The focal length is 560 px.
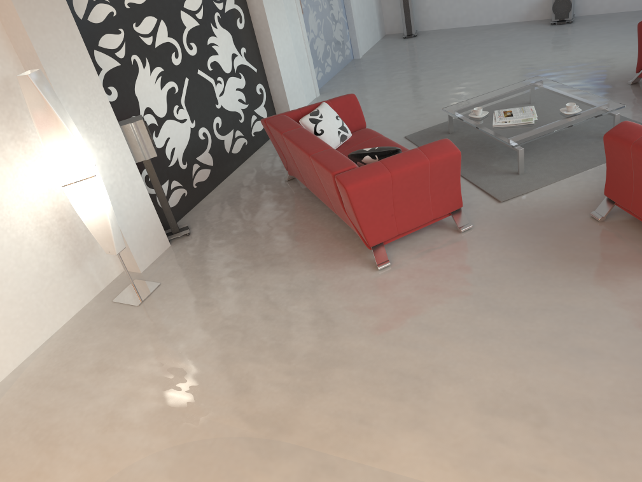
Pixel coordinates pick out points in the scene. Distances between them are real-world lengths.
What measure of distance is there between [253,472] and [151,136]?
112 inches

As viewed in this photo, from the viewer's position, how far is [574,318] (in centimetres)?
327

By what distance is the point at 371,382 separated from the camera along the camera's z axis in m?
3.19

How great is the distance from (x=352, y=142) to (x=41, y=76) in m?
2.54

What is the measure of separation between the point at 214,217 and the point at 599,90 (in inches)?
162

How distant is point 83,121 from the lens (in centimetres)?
408

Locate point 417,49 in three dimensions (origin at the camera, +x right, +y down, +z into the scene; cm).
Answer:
(141, -281, 830)

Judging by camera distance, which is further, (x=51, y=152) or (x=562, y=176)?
(x=562, y=176)

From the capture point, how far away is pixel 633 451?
254 centimetres

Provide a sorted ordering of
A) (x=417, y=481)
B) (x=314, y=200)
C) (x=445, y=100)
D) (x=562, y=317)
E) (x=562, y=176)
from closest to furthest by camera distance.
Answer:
(x=417, y=481) → (x=562, y=317) → (x=562, y=176) → (x=314, y=200) → (x=445, y=100)

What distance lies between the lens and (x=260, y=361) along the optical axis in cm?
352

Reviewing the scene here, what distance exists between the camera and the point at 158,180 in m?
4.79

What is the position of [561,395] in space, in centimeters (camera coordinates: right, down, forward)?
(122, 78, 286)

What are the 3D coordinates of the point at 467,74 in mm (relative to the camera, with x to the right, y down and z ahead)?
(1821, -2058, 6987)

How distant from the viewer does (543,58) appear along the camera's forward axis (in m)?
6.92

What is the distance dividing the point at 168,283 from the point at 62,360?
952 millimetres

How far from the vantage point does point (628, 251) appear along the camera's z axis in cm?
366

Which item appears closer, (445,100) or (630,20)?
(445,100)

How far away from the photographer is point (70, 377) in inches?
149

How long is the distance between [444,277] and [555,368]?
3.32 ft

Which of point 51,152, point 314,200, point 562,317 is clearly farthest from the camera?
point 314,200

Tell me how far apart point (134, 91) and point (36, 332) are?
2084 millimetres

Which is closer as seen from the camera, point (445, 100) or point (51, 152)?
point (51, 152)
